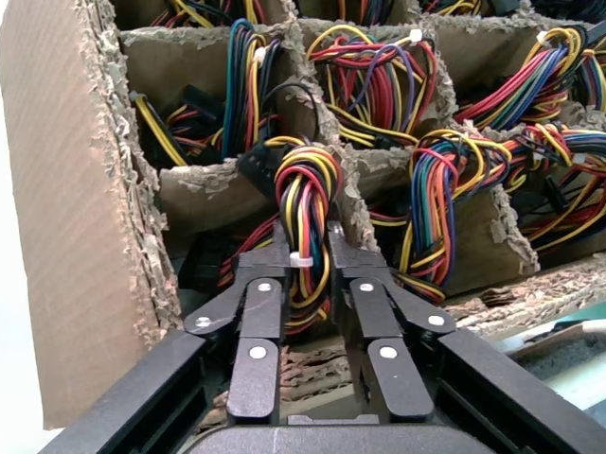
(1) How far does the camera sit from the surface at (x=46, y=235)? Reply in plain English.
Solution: The depth is 0.204m.
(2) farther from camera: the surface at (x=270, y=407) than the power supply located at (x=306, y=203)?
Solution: no
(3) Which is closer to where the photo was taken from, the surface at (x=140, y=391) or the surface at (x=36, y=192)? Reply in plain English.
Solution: Looks like the surface at (x=140, y=391).
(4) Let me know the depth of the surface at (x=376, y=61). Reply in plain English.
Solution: 0.210m or so.
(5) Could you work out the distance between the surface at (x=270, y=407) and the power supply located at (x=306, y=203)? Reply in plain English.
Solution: Estimated: 0.079m.
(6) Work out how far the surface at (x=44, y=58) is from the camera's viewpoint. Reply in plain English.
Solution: I'd estimate 0.195m.
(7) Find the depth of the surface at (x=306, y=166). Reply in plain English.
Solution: I'd estimate 0.146m.
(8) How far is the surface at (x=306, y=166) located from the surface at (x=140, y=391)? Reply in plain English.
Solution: Straight line: 0.092m.
